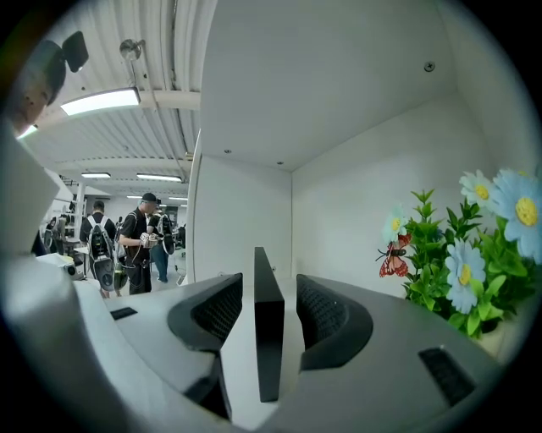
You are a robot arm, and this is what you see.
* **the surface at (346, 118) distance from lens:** 14.9 cm
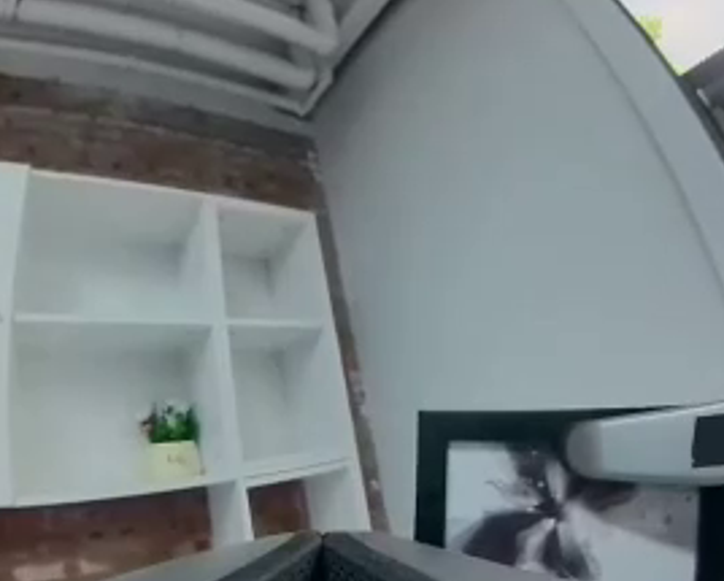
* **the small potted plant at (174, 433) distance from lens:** 80.0 cm
